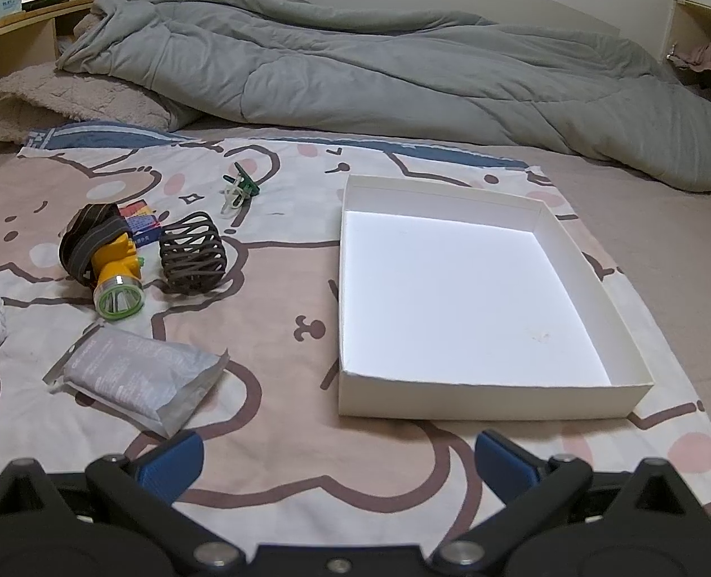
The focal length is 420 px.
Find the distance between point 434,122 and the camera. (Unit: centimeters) ~79.3 cm
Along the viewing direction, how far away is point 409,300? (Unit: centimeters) ~40.9 cm
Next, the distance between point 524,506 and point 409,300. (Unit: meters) ~0.346 m
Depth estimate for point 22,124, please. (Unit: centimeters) ~62.2 cm
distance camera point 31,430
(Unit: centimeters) ~23.8 cm
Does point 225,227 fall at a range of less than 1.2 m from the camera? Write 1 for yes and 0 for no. 1
